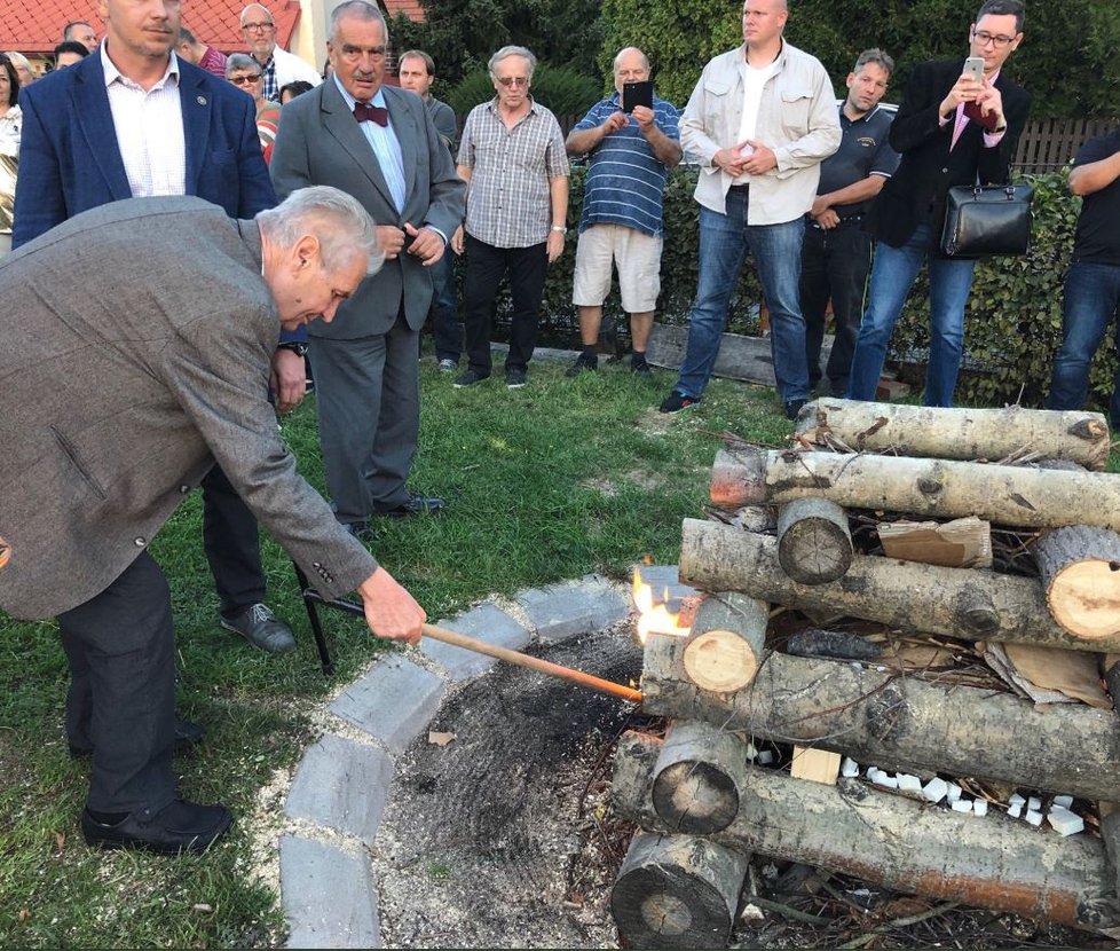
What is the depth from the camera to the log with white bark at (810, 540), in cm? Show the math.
Opposite edges: (815, 498), (815, 584)
Physical size across the view: about 23.5 cm
Size in the image = 584 - 498 = 86 px
Focal length: about 920 px
Distance from the camera = focal length * physical size / size in the image = 920 * 23.5 / 86 = 251.4 cm
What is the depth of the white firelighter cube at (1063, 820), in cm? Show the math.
Opposite edges: (1049, 810), (1084, 830)
Physical size across the view: about 10.9 cm
Size in the image = sqrt((1084 - 1049)^2 + (830 - 810)^2) = 40 px
Distance from the camera = focal length * physical size / size in the image = 920 * 10.9 / 40 = 250.7 cm
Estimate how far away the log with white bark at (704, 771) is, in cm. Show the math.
Opposite edges: (699, 722), (699, 835)
Physical size across the view: about 29.9 cm
Size in the image = 835 - 722 = 113 px
Distance from the camera = focal length * physical size / size in the image = 920 * 29.9 / 113 = 243.4 cm
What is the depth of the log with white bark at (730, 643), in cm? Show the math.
Opposite edges: (725, 592), (725, 693)
Physical size across the view: about 27.5 cm
Size in the image = 693 - 592 = 101 px
Distance from the camera = focal length * physical size / size in the image = 920 * 27.5 / 101 = 250.5 cm
